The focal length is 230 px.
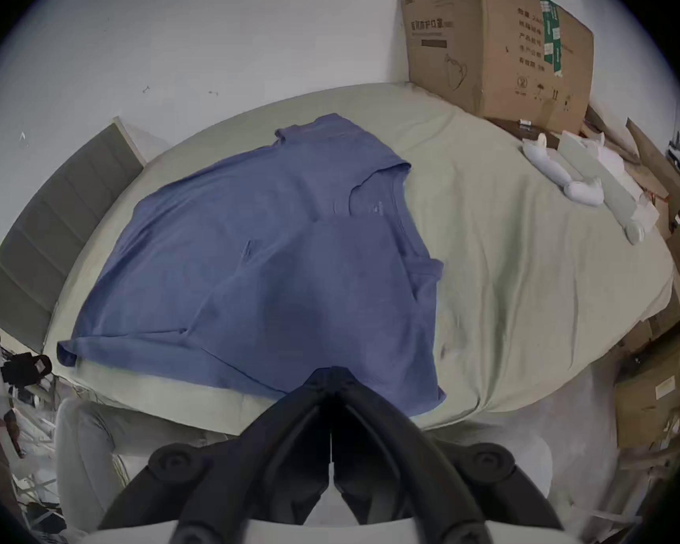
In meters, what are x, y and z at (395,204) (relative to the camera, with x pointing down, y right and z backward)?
(-0.083, 0.068, -0.263)

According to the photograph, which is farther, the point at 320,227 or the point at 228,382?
the point at 320,227

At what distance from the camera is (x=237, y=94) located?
772 millimetres

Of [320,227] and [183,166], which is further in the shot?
[183,166]

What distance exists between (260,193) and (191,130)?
103.4 centimetres

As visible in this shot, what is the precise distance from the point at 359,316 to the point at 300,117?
2.032 feet

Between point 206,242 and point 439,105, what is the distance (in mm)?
710

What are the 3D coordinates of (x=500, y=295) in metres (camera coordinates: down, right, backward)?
(0.021, 0.150, -0.176)

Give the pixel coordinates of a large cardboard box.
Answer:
(494, 47)

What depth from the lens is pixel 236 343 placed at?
19.4cm

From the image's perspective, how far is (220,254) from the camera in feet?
0.86

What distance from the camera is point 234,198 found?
0.34m

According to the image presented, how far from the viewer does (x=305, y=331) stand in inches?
7.37

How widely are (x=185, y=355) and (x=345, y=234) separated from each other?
0.721 feet

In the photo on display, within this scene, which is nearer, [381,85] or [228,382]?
[228,382]

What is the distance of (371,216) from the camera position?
0.838 ft

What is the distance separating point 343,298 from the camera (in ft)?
0.65

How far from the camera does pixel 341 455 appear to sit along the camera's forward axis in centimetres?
7.8
